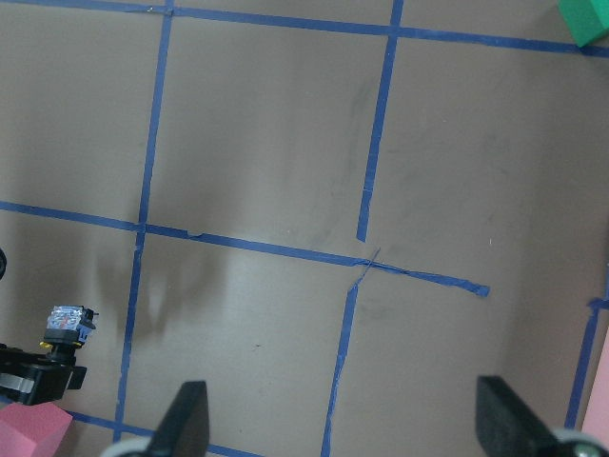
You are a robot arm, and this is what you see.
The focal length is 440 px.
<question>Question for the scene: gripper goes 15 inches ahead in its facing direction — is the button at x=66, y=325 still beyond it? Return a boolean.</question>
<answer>False</answer>
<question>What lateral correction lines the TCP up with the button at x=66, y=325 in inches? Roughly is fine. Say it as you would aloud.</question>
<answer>Left: nine inches.</answer>
